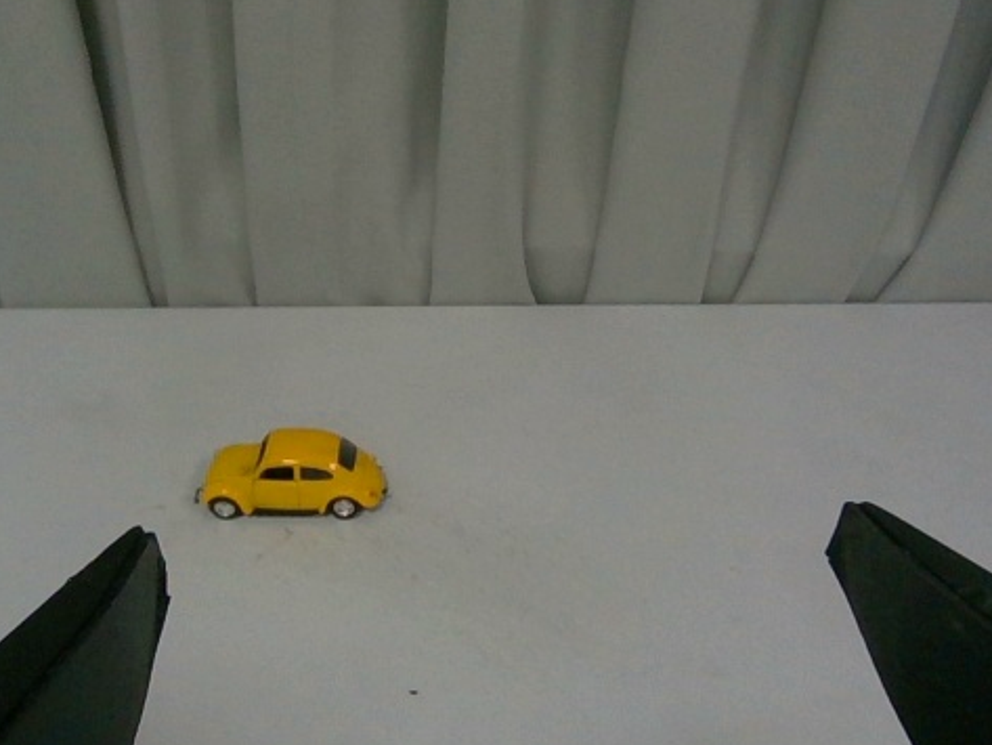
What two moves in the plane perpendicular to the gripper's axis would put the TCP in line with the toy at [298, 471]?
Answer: left: 0.061 metres, down: 0.217 metres
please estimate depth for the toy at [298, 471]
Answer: 0.456 metres
